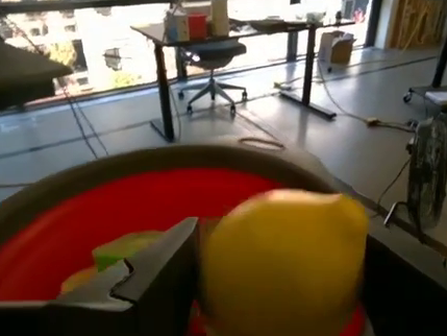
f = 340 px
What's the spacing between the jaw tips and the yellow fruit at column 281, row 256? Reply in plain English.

From the end effector fingertips to the yellow fruit at column 281, row 256 it is 1.3 inches.

